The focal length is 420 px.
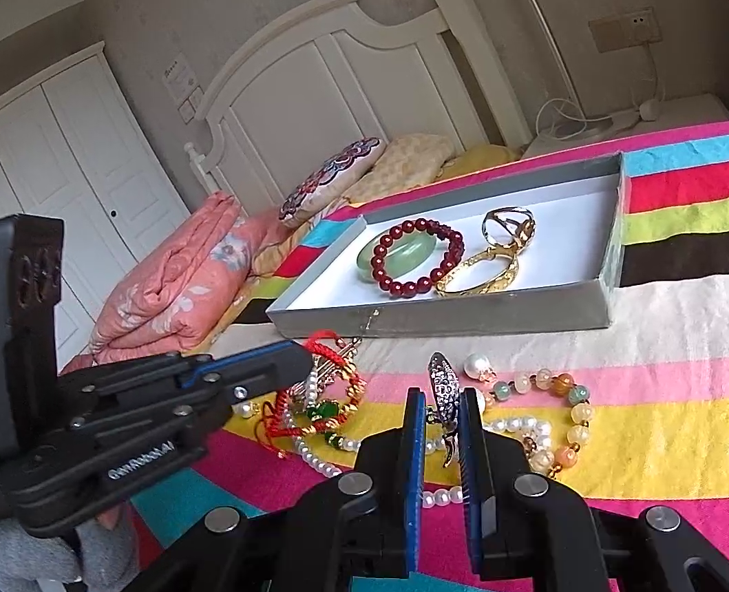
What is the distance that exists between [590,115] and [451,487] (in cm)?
108.5

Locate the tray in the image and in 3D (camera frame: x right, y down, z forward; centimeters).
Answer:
(435, 318), at (4.3, 1.4, 25.5)

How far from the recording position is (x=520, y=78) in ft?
3.21

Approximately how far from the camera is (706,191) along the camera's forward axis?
0.22 meters

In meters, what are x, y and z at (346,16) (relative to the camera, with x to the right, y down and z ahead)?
(-0.090, -0.840, 1.083)

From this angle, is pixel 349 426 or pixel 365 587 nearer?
pixel 365 587

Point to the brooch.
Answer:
(443, 387)

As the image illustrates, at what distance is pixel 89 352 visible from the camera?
54.09 inches

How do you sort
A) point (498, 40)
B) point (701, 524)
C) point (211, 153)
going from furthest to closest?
1. point (211, 153)
2. point (498, 40)
3. point (701, 524)

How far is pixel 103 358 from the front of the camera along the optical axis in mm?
1341

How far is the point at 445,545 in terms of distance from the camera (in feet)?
0.49

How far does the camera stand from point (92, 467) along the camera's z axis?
10.8cm

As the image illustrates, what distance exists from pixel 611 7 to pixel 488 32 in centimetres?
34.1

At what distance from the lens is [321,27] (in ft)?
3.75

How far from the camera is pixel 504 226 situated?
0.30m

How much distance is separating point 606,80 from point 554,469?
42.33 inches

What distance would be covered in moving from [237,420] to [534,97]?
1.08m

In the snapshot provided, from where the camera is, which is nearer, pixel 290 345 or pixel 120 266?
pixel 290 345

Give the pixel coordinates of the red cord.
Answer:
[325, 343]

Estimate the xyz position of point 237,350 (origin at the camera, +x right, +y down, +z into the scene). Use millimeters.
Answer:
(-139, 57, 444)

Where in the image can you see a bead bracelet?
[562,402]
